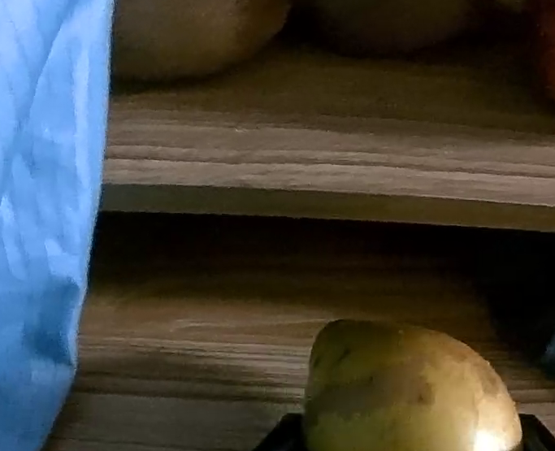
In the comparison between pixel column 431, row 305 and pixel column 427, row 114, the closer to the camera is pixel column 427, row 114.
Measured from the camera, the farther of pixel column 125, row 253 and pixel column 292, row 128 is pixel column 125, row 253.
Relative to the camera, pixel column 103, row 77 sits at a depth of 14.3 cm.
